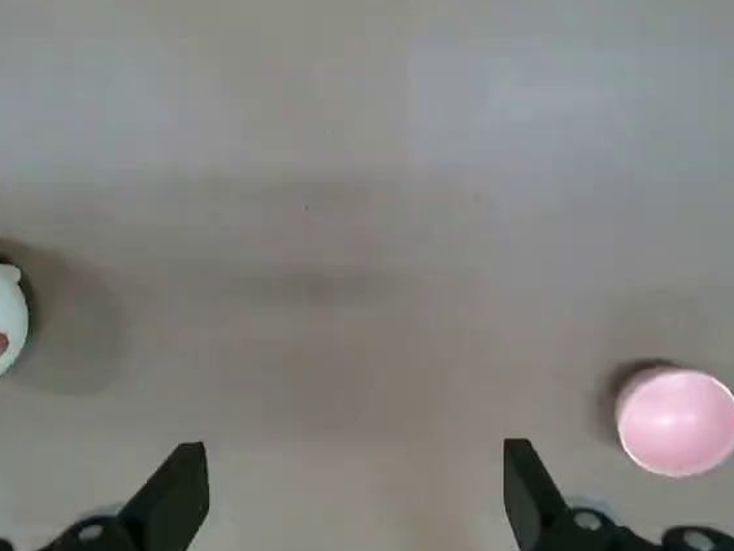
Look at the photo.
In this image, the depth of the pink bowl at 678,421 is roughly 21.7 inches.
The scene depth at the point at 459,215 is 21.2 inches.
The camera sees the point at 307,77 at a depth of 20.5 inches.
The point at 278,512 is at a depth of 26.1 inches.
The camera is separated from the point at 572,543 by 3.5 inches.
